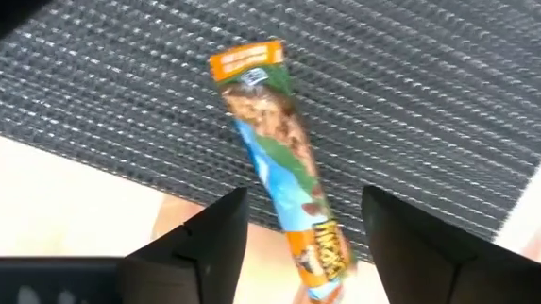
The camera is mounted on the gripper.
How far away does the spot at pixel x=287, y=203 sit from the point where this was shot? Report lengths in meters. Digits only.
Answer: 0.145
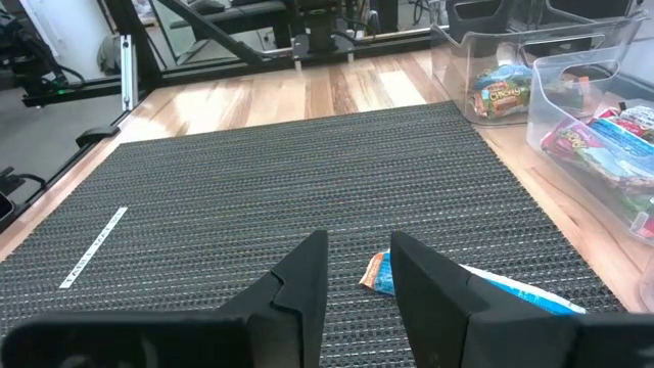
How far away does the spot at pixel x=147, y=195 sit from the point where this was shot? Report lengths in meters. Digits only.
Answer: 0.370
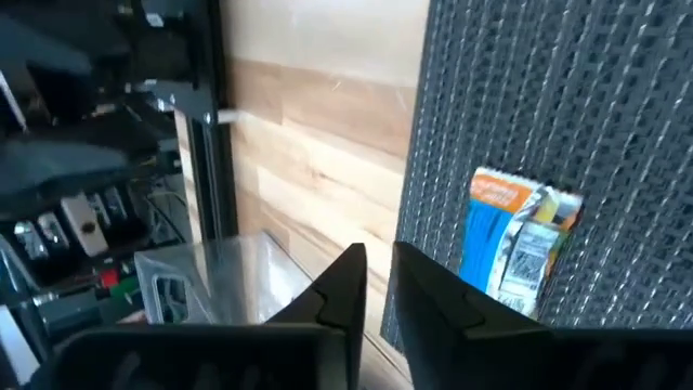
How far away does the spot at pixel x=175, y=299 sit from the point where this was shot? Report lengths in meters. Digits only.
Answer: 0.302
